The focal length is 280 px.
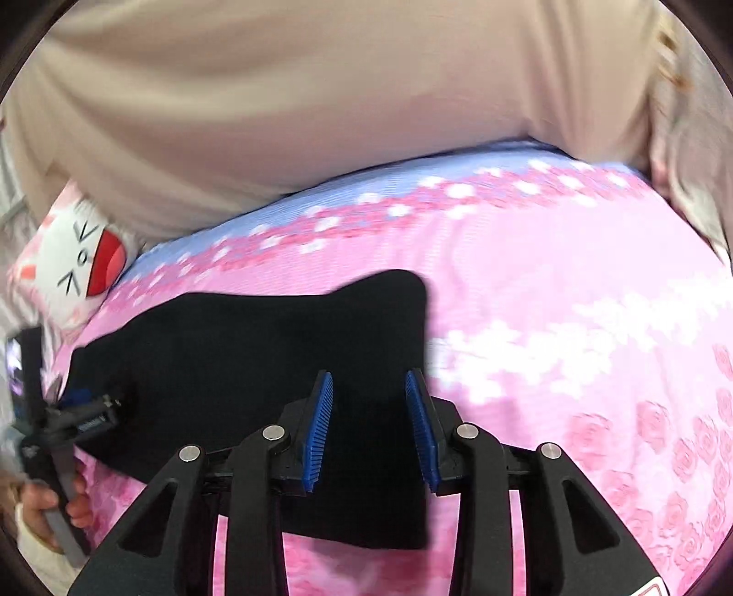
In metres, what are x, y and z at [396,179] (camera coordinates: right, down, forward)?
(0.047, -0.206, 0.427)

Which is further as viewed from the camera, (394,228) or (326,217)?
(326,217)

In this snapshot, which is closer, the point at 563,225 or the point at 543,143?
the point at 563,225

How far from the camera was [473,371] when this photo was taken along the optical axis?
17.9 centimetres

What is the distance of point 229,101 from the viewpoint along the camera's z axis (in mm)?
290

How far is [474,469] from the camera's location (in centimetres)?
6.0

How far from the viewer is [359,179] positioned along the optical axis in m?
0.46

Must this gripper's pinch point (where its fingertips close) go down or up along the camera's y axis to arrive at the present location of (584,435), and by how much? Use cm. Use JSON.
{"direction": "down", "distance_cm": 4.1}

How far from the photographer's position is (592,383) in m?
0.14

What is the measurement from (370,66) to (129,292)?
639 mm

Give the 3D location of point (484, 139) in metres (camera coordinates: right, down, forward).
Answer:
(0.202, -0.289, 0.397)

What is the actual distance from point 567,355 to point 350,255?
242 mm

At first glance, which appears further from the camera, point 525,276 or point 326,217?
point 326,217

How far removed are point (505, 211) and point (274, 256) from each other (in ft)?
0.99

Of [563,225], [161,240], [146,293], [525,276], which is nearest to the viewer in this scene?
[525,276]

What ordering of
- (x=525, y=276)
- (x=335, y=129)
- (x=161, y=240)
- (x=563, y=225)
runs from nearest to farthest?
1. (x=525, y=276)
2. (x=563, y=225)
3. (x=335, y=129)
4. (x=161, y=240)

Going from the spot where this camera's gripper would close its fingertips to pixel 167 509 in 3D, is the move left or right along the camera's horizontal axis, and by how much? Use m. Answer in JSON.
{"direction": "left", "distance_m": 0.053}

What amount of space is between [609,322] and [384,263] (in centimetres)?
22.2

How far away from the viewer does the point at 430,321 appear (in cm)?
21.8

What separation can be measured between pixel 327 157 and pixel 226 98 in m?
0.19

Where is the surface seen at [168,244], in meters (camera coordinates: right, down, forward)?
(-0.507, -0.159, 0.579)

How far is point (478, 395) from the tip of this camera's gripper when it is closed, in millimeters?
81

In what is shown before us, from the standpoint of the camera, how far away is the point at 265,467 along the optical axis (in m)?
0.06

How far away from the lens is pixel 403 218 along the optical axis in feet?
1.13

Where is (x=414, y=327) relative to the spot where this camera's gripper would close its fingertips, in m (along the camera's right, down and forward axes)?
(0.033, -0.022, 0.079)

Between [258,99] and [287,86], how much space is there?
4.6cm

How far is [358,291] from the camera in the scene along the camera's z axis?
0.824 ft
